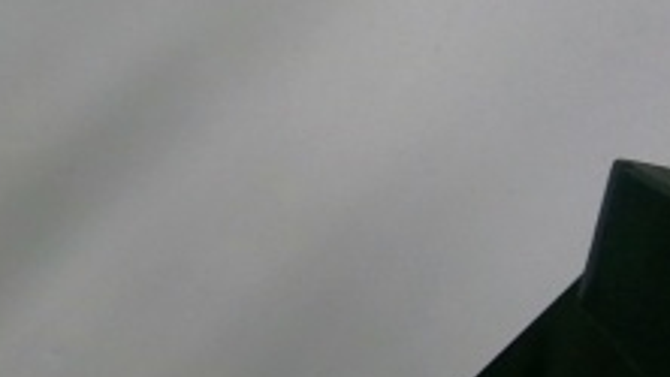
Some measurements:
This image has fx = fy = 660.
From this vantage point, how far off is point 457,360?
23.8 centimetres

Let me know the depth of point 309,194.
20.7 centimetres

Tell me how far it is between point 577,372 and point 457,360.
8.8 centimetres

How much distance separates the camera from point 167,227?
19.2 centimetres

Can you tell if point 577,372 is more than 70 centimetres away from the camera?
no

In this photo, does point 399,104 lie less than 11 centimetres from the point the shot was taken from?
no

